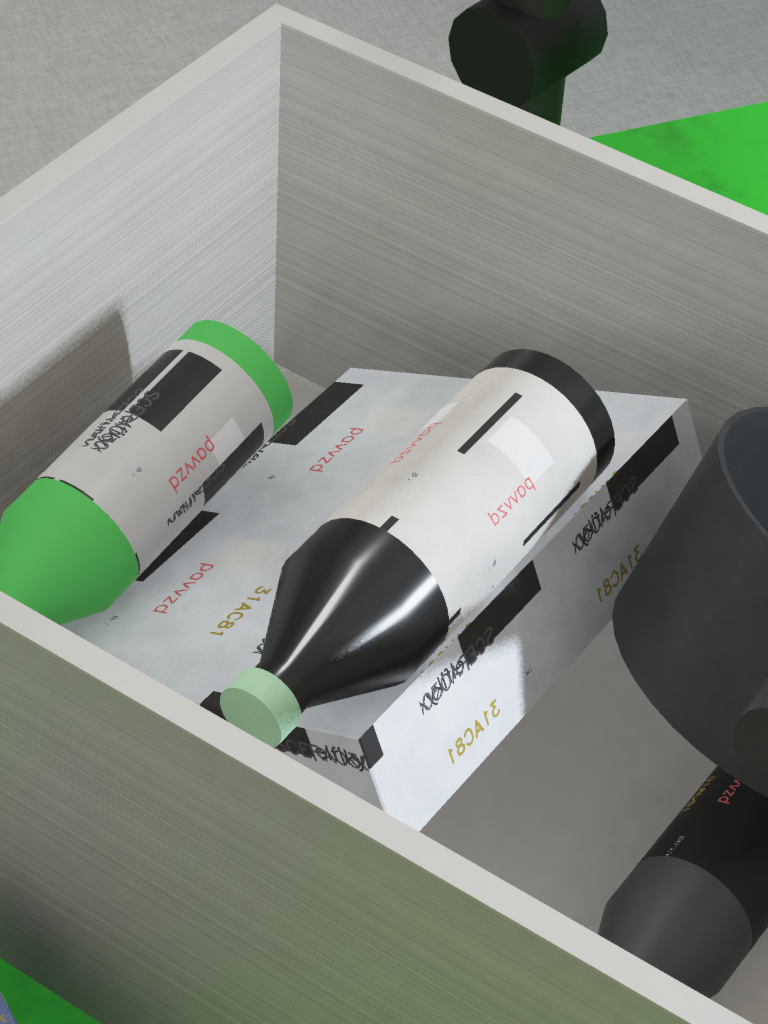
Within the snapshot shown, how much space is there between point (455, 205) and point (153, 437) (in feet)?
0.661

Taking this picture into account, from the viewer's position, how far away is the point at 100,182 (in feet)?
3.803

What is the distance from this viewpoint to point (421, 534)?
3.317 ft

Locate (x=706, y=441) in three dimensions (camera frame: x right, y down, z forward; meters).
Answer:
(0.156, -0.034, 1.221)

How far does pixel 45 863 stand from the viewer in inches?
40.06

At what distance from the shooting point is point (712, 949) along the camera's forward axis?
1048mm

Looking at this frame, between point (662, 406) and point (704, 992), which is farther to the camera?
point (662, 406)

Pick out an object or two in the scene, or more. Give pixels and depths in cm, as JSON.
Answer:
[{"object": "bottle", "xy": [425, 540], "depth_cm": 101.1}]

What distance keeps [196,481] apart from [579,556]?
17.9 cm

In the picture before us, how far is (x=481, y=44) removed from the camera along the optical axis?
1.359 m

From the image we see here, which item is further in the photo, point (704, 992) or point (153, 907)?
point (704, 992)

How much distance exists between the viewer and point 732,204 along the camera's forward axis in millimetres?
1141

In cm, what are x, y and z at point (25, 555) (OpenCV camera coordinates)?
(-15.8, 1.9, 111.4)

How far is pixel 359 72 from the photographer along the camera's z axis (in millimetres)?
1219

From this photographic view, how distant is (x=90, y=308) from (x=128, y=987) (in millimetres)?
336

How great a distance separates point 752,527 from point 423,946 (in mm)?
240

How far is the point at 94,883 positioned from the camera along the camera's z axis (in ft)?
3.289

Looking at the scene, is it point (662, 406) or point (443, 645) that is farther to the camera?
point (662, 406)
